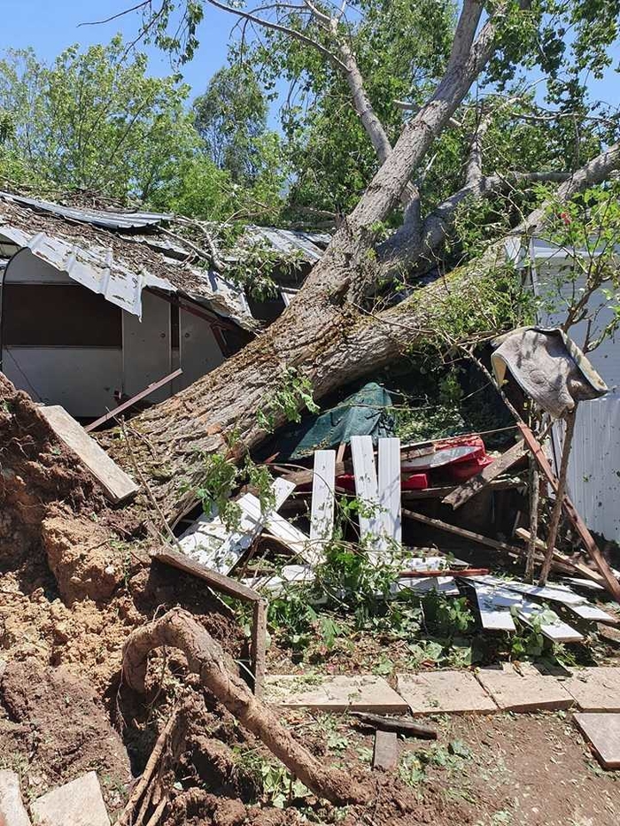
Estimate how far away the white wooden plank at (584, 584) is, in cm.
591.0
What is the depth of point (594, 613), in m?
5.016
